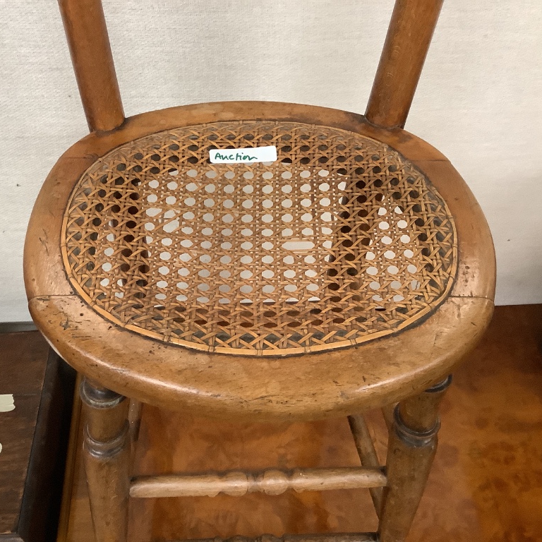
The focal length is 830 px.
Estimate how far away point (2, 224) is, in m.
1.01
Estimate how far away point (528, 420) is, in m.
1.04
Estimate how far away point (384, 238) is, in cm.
68.4
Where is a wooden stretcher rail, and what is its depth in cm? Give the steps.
Pixel: (257, 482)
Endpoints: (131, 488), (385, 478)
Apparent size = sqrt((385 - 131)**2 + (488 - 478)**2) = 254 px
Real size ~ 23.1 cm
Distance = focal length * real size / apparent size = 830 * 23.1 / 254 = 75.5 cm
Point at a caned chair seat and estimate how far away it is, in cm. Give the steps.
Pixel: (260, 261)
Endpoints: (29, 250), (491, 272)
Apparent size = sqrt((491 - 29)**2 + (272 - 250)**2) = 463 px
Real size ~ 36.9 cm
Distance = focal length * real size / apparent size = 830 * 36.9 / 463 = 66.1 cm
